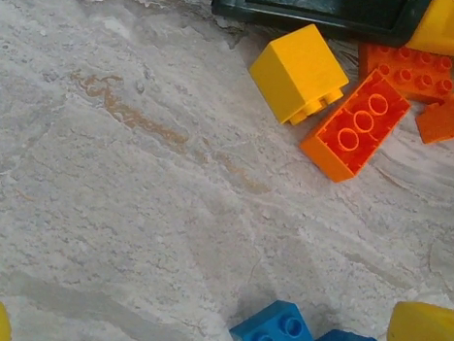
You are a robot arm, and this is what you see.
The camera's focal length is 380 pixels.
Prompt: Shift needed to aim at the yellow brick seen at x=299, y=72, excluding any forward motion?
Response: 5.3 centimeters right, 3.7 centimeters up

Prompt: How far does the orange brick seen at x=355, y=124 sit from the gripper fingertips?
Response: 16.4 centimeters

Prompt: How far does the hand have to reach forward to get level with the yellow brick seen at x=299, y=72?
Response: 13.7 centimeters

